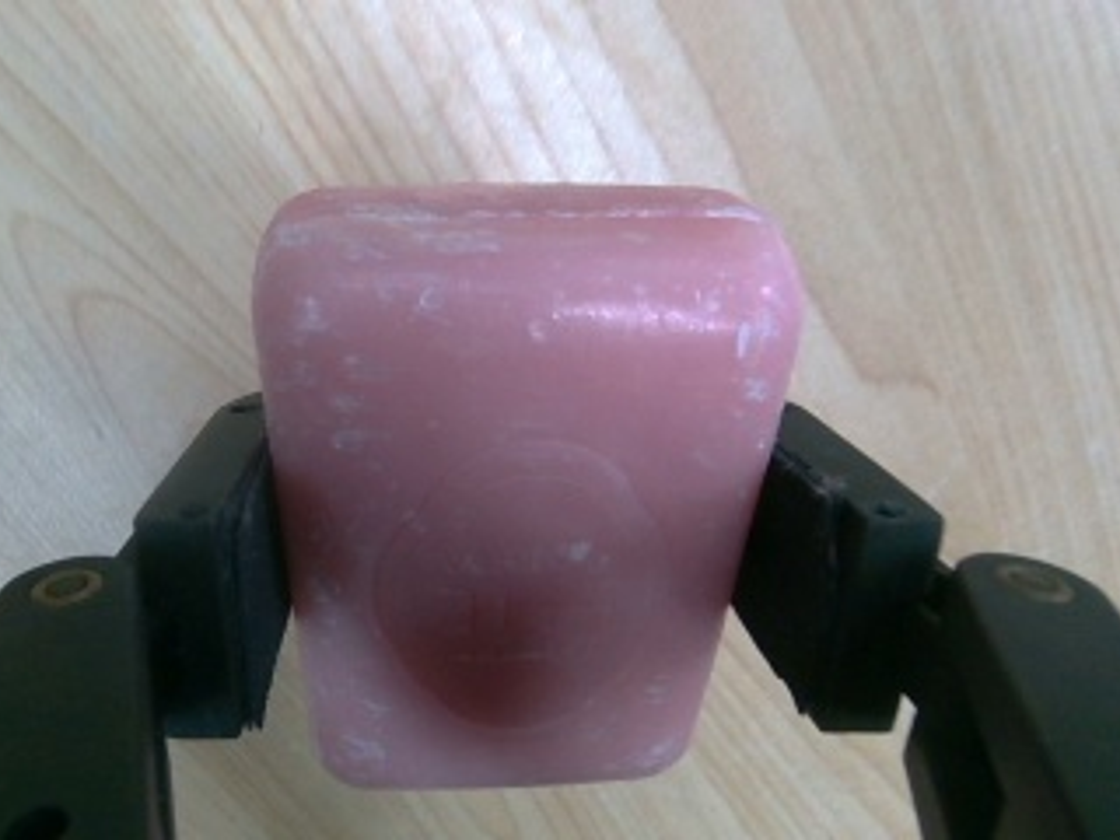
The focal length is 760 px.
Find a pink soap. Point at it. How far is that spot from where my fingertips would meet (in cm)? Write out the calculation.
Where the fingertips would meet: at (520, 463), depth ≈ 11.2 cm
Pink soap: at (526, 341), depth ≈ 6.3 cm
Forward = object depth - fingertip depth = 6.3 - 11.2 = -4.9 cm
Right of the fingertips ≈ -0.3 cm
Down from the fingertips ≈ -1.3 cm
Straight-line distance = √(forward² + right² + down²) = √((-4.9)² + (-0.3)² + (-1.3)²) = 5.1 cm
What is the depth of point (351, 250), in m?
0.062
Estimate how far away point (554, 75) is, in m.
0.127
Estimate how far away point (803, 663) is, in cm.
7.5
